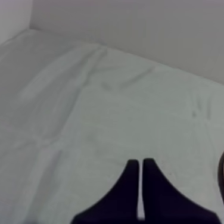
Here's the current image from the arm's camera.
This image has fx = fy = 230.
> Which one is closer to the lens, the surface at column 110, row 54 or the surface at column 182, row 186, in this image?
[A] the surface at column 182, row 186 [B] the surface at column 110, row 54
A
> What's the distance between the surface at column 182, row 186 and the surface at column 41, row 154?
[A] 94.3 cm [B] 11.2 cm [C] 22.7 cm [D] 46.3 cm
C
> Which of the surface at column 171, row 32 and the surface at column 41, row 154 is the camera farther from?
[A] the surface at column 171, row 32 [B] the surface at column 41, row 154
A
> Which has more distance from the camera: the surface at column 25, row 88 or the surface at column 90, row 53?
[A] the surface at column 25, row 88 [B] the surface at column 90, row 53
B
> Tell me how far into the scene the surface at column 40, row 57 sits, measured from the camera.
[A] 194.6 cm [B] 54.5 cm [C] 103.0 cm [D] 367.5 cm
B
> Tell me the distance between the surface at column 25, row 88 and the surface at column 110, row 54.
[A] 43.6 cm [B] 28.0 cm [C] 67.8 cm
B
